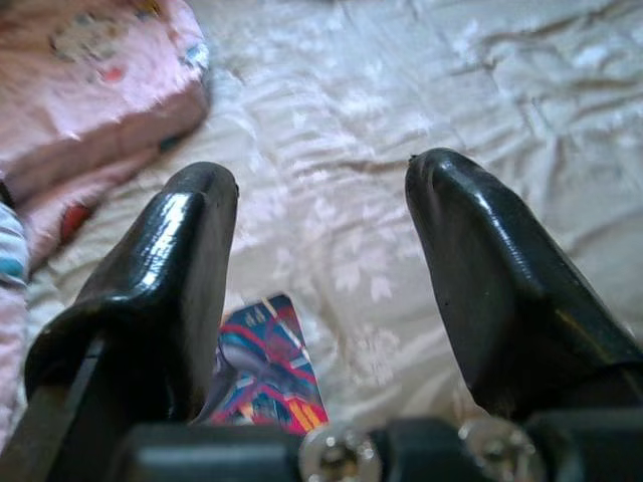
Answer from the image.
Checking the surface at <35, 73> against the surface at <29, 161>, the one with less depth is the surface at <29, 161>.
Comparing how far the surface at <57, 197> and the surface at <583, 65> are from the camera, the farther is the surface at <583, 65>.
The distance between the lens and the surface at <293, 114> is 65.7 cm.
